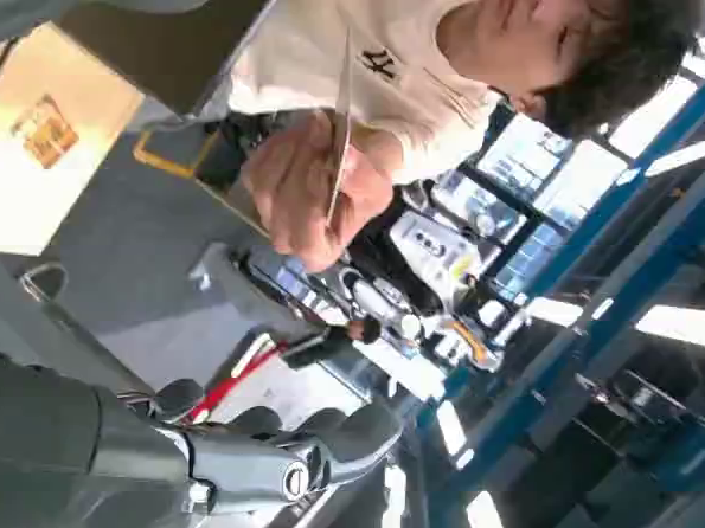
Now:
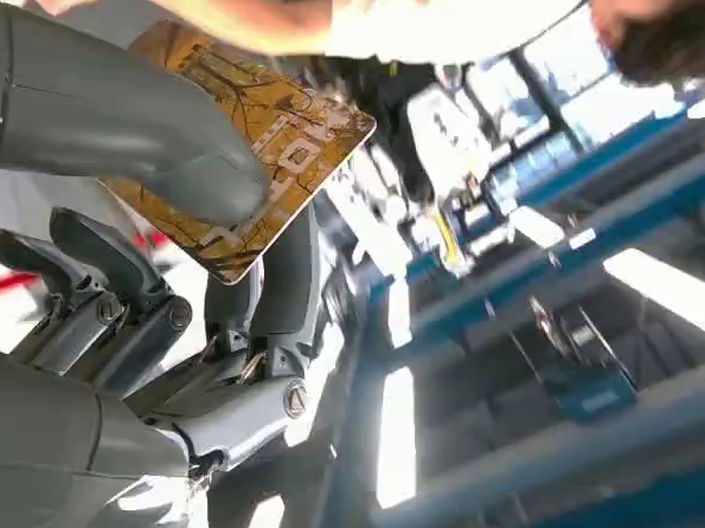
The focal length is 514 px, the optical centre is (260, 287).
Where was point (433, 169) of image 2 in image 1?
[432, 281]
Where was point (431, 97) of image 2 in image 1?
[409, 221]
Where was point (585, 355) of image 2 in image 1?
[655, 416]
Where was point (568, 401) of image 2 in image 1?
[663, 472]
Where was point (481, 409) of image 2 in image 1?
[580, 515]
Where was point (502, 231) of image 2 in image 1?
[519, 318]
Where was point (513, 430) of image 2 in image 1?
[623, 527]
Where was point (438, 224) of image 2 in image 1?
[457, 330]
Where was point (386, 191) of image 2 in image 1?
[396, 310]
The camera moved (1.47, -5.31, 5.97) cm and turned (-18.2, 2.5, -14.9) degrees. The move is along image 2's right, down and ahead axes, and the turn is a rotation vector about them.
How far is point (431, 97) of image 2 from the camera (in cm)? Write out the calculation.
Match in image 1: (409, 221)
Lens distortion: small
With the camera's turn undone = (409, 221) rotated by (18.2, -2.5, 14.9) degrees = (431, 89)
Parallax in y = 89 - 97 = -8 px, too small to triangulate
Estimated depth ≈ 186.0 cm
